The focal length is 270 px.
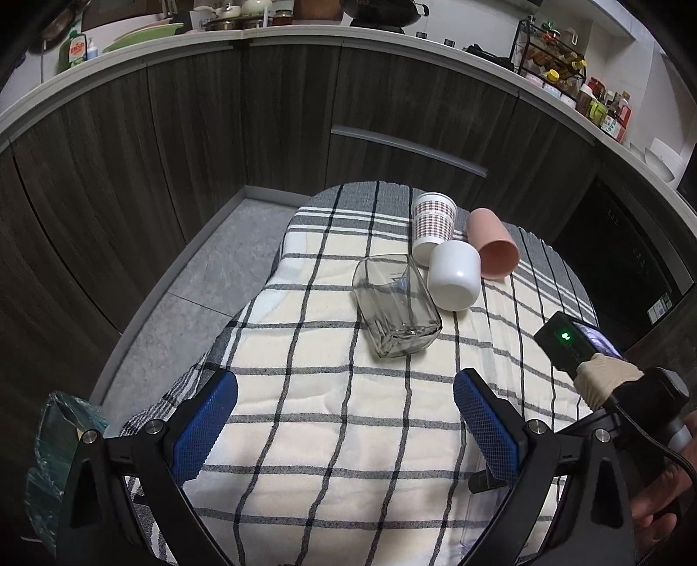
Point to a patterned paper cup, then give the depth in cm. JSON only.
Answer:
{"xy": [431, 227], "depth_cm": 34.0}

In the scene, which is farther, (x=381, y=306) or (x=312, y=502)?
(x=381, y=306)

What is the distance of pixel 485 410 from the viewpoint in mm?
81

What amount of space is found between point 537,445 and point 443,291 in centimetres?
25.1

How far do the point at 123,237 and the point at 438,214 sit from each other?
0.77 meters

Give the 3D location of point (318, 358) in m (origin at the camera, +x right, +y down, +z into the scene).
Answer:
(-0.027, 0.063, 0.263)

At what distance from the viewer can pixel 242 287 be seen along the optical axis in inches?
36.03

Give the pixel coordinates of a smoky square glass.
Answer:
(394, 307)

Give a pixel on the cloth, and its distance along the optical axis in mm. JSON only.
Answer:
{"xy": [348, 418], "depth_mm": 229}

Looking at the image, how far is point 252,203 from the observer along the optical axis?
1.20 metres

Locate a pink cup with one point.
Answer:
[494, 245]

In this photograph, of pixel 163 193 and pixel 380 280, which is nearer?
pixel 380 280

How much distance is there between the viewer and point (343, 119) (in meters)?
0.82

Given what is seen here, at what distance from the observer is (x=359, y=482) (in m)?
0.19

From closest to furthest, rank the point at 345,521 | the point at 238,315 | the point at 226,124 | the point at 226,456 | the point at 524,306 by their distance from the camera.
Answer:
the point at 345,521 → the point at 226,456 → the point at 238,315 → the point at 524,306 → the point at 226,124

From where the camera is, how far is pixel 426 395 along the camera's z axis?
0.25m

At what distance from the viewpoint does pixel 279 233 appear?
109.7 cm

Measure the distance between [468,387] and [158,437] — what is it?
0.12m

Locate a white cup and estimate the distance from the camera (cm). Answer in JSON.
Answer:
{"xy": [453, 274], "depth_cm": 28.4}

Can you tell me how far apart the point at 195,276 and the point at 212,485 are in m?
0.90

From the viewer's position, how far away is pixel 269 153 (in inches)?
38.93

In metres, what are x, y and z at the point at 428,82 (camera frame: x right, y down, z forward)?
(0.269, -0.693, 0.637)
